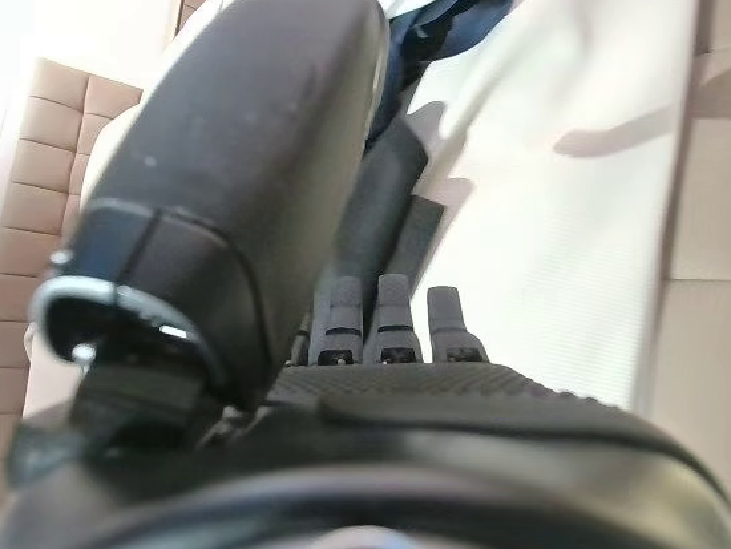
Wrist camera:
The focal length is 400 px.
Question: Need depth of the spot at (694, 235) from the camera.
Answer: 37 cm.

Question: Need depth of the spot at (730, 146) from the camera.
Answer: 37 cm.

Question: Need depth of the spot at (400, 165) from the camera.
Answer: 33 cm.

Question: Need depth of the spot at (624, 294) from the camera.
Answer: 33 cm.

Question: Need depth of the spot at (473, 37) from the camera.
Answer: 36 cm.

Question: Need depth of the spot at (713, 422) from the camera.
Answer: 36 cm.

Question: Find the real distance, not the image one, between the spot at (730, 146) and the spot at (694, 235).
Answer: 8 cm.

Question: Taking depth into account, what's the distance between the spot at (624, 294) and the spot at (473, 37)?
Answer: 25 cm.

